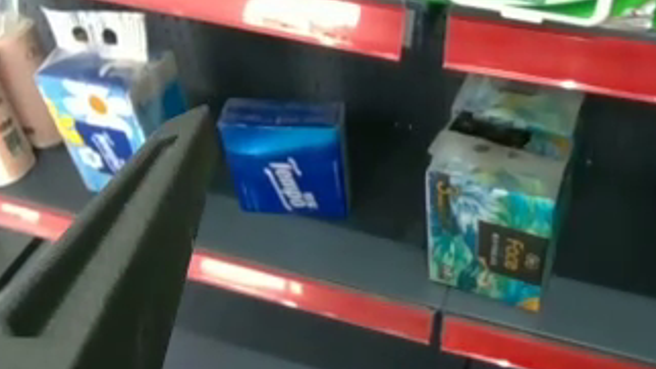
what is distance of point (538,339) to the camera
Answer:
27.9 inches
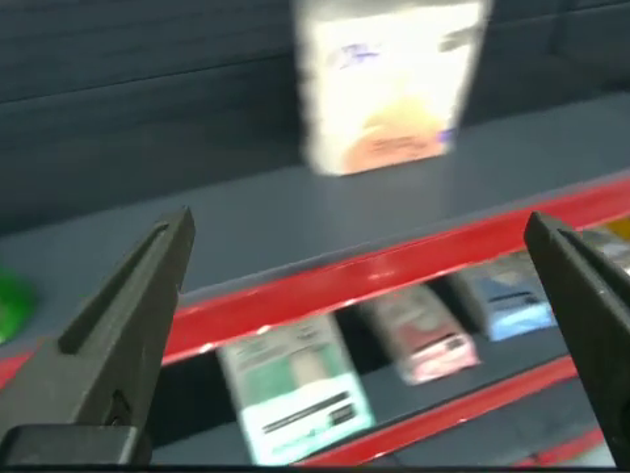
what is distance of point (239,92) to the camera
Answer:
21.7 inches
